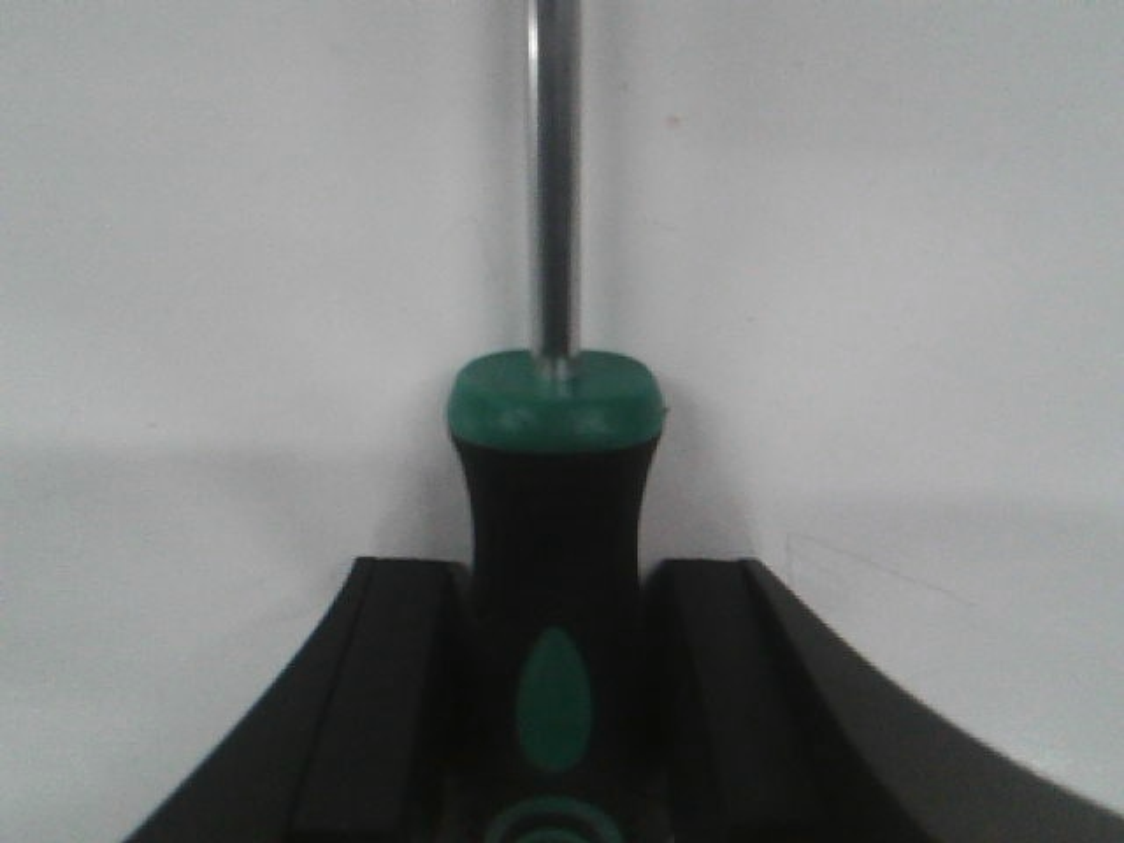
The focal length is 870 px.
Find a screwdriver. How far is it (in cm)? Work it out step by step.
Position in the image: (555, 422)
Edges: (448, 421), (662, 421)
Size in pixels = 662 - 448 = 214 px
Physical size ≈ 2.4 cm
Distance from the camera = focal length * physical size / size in pixels = 870 * 2.4 / 214 = 9.8 cm
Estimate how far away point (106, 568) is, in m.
0.127
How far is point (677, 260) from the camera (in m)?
0.110
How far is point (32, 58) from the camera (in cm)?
10.6
